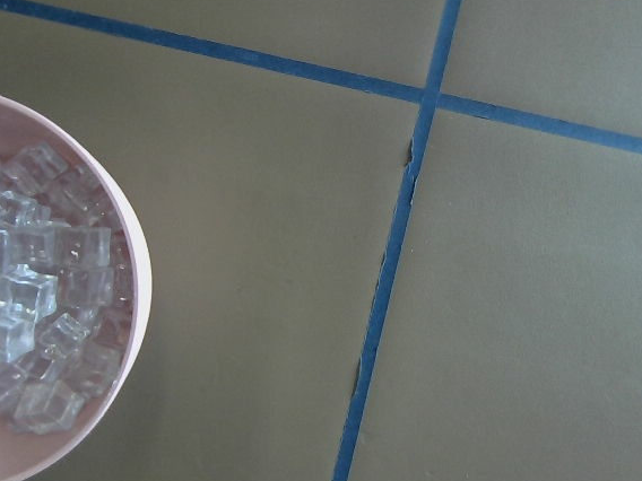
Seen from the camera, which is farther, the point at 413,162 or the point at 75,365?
the point at 413,162

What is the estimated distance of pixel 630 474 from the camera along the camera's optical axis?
1.141 ft

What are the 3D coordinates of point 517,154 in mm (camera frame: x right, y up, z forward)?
(130, 57, 345)

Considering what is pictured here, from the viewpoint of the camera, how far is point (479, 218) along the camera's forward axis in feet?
1.136

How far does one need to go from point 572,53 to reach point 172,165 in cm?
27.5

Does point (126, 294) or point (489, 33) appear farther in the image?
point (489, 33)

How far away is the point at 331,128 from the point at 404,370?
169 mm

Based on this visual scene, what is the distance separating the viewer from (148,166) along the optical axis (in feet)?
1.149

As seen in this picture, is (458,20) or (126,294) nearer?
(126,294)

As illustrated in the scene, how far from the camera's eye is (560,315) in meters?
0.347

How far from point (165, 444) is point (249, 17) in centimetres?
29.2

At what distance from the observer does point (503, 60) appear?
344 mm

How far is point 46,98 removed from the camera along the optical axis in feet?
1.152

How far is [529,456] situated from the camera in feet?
1.144

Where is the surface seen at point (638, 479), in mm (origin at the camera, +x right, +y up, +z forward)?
(214, -161, 348)

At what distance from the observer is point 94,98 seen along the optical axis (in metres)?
0.350

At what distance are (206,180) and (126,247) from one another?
0.075 meters

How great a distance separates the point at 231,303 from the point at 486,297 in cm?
17.1

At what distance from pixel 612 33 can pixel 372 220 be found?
20.0cm

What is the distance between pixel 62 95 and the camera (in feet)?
1.151

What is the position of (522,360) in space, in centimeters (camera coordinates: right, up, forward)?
(13.5, -8.1, 34.8)
